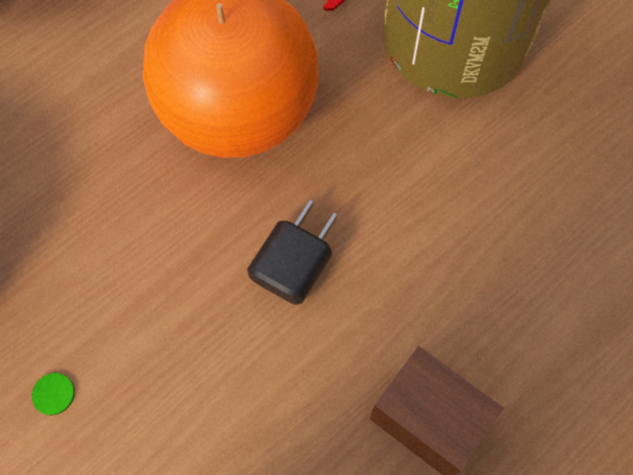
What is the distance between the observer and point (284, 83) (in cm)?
33.7

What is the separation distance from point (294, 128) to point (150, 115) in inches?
3.26

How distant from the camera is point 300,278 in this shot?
0.350 meters

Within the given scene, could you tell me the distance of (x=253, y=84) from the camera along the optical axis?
33.1 centimetres

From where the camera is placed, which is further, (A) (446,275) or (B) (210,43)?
(A) (446,275)

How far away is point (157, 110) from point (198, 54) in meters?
0.036

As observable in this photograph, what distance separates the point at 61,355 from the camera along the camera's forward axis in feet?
1.164

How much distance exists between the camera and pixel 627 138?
0.392 m

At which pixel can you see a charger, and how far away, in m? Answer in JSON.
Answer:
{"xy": [292, 259], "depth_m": 0.353}

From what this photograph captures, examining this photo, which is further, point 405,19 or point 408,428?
point 405,19

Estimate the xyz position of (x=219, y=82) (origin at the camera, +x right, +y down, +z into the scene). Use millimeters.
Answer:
(-40, -64, 328)

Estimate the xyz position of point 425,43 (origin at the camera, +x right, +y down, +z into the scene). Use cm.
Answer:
(5.0, -8.8, 36.3)

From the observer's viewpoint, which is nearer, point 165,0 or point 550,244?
point 550,244

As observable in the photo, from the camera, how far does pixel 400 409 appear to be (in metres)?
0.310

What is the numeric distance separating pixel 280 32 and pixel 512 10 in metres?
0.097

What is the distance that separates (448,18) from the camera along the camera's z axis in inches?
13.39

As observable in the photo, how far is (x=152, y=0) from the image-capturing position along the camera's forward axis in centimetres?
42.4

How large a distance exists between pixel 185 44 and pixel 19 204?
0.394ft
